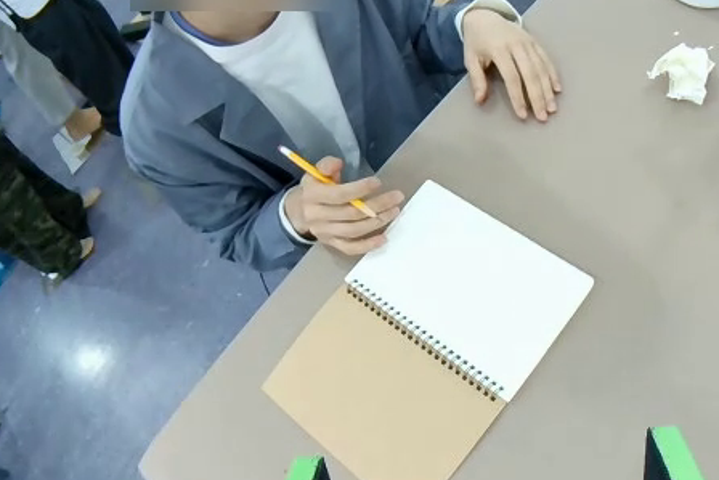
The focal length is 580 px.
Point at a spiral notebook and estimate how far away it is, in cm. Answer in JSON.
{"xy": [400, 373], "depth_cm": 54.9}
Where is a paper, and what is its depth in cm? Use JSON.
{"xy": [689, 65], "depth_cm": 58.7}
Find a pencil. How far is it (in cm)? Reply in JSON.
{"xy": [304, 164], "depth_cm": 56.0}
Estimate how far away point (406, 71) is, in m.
0.711
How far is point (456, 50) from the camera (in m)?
0.700
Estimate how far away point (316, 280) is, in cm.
60.5
